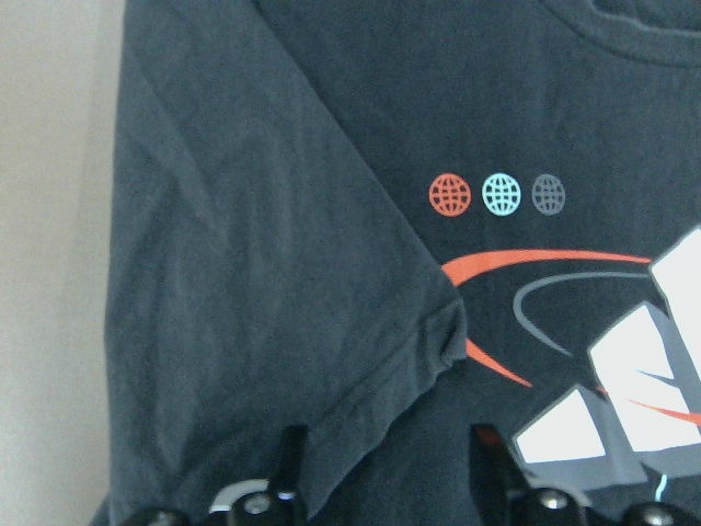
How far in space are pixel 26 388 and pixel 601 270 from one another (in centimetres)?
25.0

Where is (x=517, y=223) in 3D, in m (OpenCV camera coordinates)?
(0.077, -0.019, 0.240)

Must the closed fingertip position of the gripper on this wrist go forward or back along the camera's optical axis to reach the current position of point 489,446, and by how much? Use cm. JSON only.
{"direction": "back", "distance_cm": 2.1}

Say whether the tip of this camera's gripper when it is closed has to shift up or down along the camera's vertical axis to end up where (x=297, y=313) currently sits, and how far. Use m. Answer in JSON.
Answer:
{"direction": "up", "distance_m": 0.041}

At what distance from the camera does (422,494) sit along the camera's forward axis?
8.26 inches

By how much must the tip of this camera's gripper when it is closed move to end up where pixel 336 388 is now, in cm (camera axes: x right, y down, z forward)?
(-1.8, -1.5, 1.5)

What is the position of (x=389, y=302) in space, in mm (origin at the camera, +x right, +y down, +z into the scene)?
(13, 15, 188)

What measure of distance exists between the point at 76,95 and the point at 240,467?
0.479 ft

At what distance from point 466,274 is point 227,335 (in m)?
0.108

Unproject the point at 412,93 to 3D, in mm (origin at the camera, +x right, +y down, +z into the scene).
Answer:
(26, -76, 227)

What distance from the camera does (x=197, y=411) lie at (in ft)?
0.516

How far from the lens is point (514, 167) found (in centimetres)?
23.8

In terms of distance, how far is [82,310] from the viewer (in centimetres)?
18.3

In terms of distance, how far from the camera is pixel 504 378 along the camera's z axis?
0.756ft

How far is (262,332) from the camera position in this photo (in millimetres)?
169

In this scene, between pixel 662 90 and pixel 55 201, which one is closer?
pixel 55 201

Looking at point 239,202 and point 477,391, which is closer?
point 239,202

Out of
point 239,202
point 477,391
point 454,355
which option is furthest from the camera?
point 477,391

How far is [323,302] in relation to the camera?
178 mm

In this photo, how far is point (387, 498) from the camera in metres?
0.202

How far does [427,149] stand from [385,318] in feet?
0.284

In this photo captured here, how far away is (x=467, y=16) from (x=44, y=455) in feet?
0.809

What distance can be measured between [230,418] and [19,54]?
6.02 inches

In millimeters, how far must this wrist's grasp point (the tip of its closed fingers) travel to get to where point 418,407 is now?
61

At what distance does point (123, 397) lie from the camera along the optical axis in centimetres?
15.3

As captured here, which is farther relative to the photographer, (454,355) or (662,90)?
(662,90)

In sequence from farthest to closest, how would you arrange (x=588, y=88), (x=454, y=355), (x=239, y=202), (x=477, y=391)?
1. (x=588, y=88)
2. (x=477, y=391)
3. (x=454, y=355)
4. (x=239, y=202)
